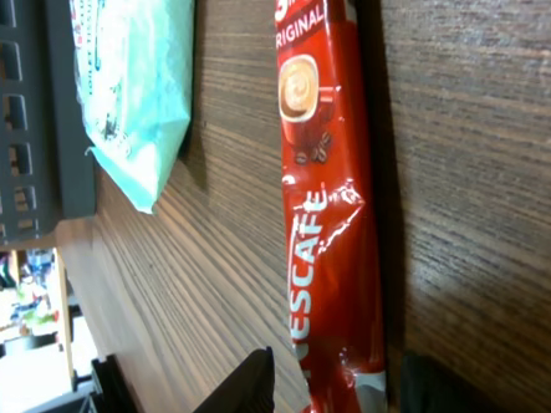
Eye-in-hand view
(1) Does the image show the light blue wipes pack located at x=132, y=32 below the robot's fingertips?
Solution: No.
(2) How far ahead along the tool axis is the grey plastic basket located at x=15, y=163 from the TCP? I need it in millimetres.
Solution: That'd be 234 mm.
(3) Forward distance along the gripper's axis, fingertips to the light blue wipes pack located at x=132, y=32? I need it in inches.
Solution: Around 3.9 in forward.
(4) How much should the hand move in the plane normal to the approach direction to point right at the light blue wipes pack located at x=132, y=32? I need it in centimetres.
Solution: Go 8.0 cm to the left and 7.3 cm up.
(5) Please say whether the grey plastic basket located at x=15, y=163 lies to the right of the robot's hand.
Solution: No
